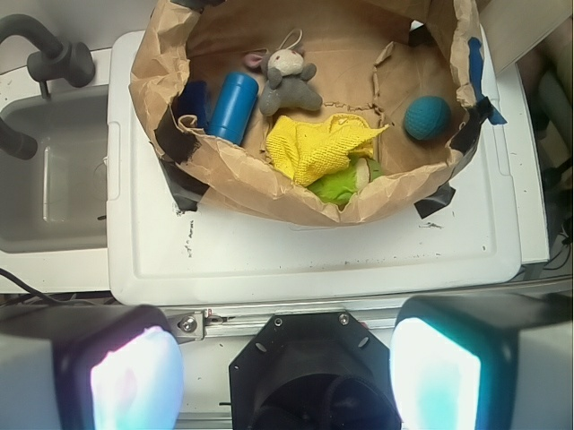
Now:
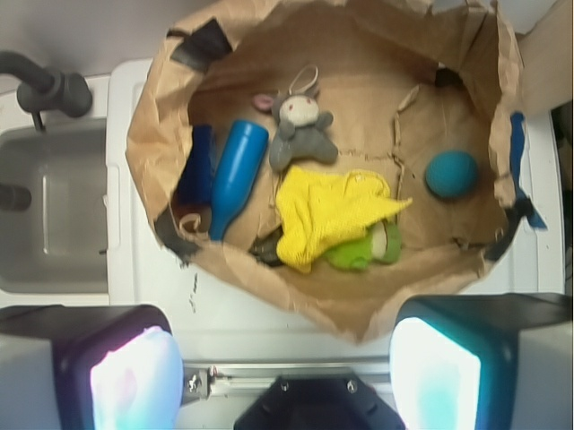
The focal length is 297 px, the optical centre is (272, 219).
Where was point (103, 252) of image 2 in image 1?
[102, 217]
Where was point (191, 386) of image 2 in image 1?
[186, 327]
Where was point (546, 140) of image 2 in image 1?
[516, 94]
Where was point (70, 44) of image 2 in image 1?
[78, 15]
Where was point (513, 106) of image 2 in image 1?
[469, 32]
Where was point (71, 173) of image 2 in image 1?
[72, 144]
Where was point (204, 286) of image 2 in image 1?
[199, 230]
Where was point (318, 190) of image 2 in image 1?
[305, 128]
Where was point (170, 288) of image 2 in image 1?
[167, 234]
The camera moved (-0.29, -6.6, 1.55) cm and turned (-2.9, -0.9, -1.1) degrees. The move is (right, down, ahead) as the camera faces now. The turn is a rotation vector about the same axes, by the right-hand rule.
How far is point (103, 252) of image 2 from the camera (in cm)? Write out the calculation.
In image 1: (102, 217)
Lens distortion: small
Without the rotation = (102, 217) rotated by (2.9, 0.9, 1.1) degrees = (108, 199)
Disparity in y = 199 - 252 = -53 px
Pixels from centre = 199 - 219 = -20 px
Depth = (focal length * move down - pixels from centre * move ahead) / disparity = (297 * (-6.6) - (-20) * 1.55) / (-53) = (-1960.2 - (-31)) / (-53) = -1929.2 / (-53) = 36.4 cm
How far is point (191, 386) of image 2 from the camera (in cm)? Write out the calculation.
In image 1: (186, 327)
Lens distortion: small
Without the rotation = (186, 327) rotated by (2.9, 0.9, 1.1) degrees = (191, 308)
Disparity in y = 308 - 386 = -78 px
Pixels from centre = 308 - 219 = 89 px
Depth = (focal length * move down - pixels from centre * move ahead) / disparity = (297 * (-6.6) - 89 * 1.55) / (-78) = (-1960.2 - 137.95) / (-78) = -2098.15 / (-78) = 26.9 cm
